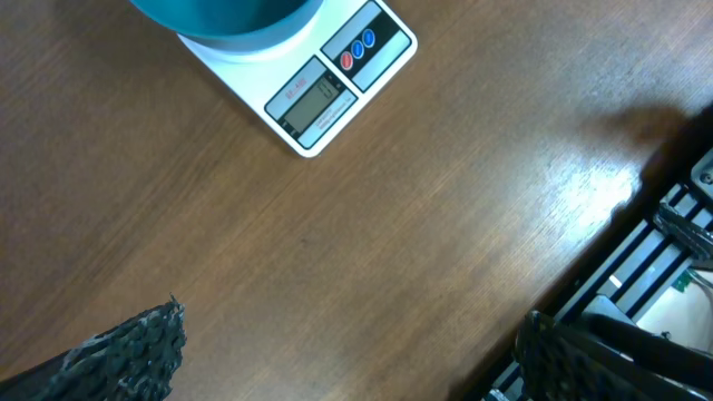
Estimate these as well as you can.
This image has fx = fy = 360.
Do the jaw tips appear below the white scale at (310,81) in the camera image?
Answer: Yes.
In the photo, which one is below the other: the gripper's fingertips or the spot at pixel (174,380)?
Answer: The spot at pixel (174,380) appears below the gripper's fingertips in the photo.
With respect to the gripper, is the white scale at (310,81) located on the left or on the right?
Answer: For the white scale at (310,81), it's left.
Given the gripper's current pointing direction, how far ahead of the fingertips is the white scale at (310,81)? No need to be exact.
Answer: Around 27 centimeters forward.
